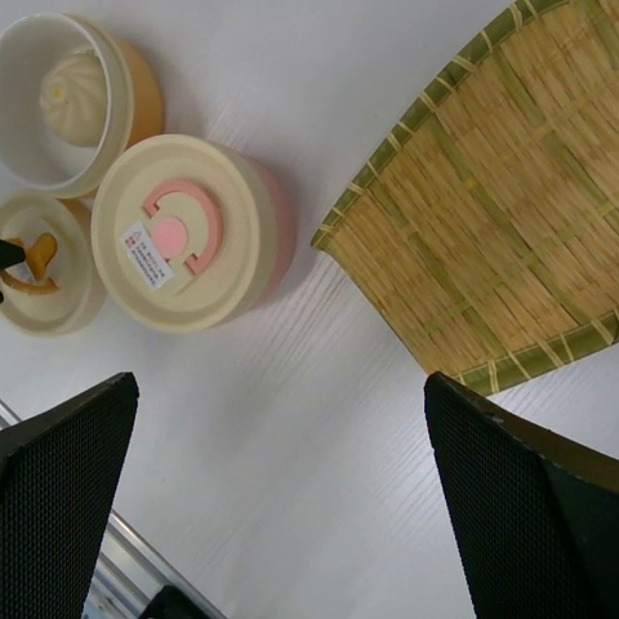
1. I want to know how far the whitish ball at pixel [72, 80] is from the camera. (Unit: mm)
310 mm
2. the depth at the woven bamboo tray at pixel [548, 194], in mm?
276 mm
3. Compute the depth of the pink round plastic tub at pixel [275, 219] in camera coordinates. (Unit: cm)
29.4 cm
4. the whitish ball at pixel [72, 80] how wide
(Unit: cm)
4.4 cm
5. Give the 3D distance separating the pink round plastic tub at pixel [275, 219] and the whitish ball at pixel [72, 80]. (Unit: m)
0.155 m
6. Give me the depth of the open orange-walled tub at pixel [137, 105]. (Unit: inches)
12.6 in
